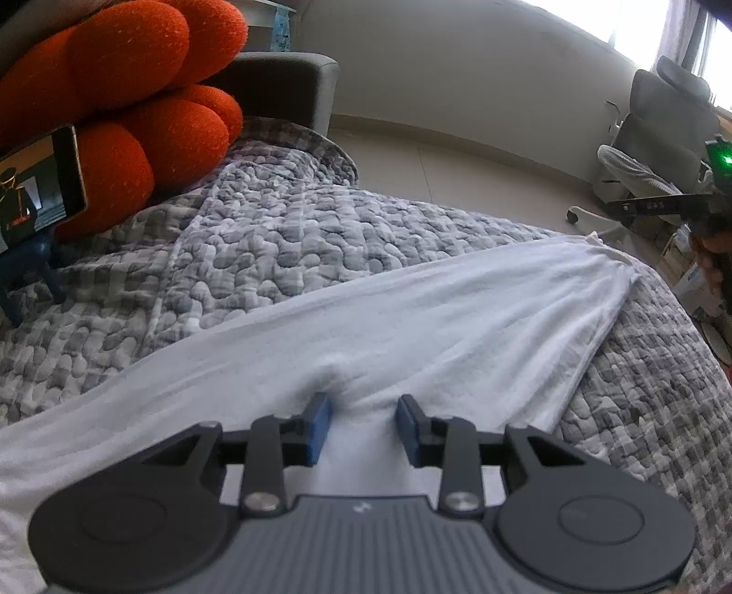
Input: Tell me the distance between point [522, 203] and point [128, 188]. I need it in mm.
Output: 1586 mm.
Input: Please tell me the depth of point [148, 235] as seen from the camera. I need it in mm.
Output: 264 mm.
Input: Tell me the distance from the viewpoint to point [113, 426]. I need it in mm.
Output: 128 mm.
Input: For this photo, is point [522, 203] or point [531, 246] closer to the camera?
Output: Point [531, 246].
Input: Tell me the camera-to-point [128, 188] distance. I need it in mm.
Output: 245 mm.
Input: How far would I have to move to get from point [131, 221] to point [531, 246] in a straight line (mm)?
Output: 396 mm.
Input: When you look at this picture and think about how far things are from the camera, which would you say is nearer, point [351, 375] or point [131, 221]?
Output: Point [351, 375].
